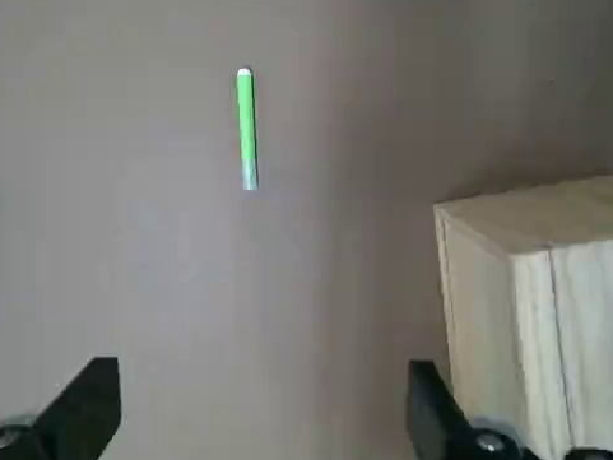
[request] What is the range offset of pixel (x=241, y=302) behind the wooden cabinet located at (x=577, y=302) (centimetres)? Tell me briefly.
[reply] Estimated 21.4 centimeters.
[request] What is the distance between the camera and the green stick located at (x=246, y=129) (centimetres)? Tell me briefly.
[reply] I'd estimate 54.9 centimeters.
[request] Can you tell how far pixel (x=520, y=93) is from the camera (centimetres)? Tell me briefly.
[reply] I'd say 55.2 centimeters.
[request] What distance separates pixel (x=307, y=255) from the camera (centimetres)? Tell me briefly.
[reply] 58.5 centimeters from the camera.
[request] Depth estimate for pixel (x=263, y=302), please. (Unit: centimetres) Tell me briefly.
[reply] That's 59.7 centimeters.
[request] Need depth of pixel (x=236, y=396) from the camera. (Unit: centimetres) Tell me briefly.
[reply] Depth: 62.3 centimeters.
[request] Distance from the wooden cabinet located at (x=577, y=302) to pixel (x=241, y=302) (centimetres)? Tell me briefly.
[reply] Best guess: 35.7 centimeters.
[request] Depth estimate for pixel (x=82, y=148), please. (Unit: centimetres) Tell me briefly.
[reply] Looks like 54.7 centimeters.
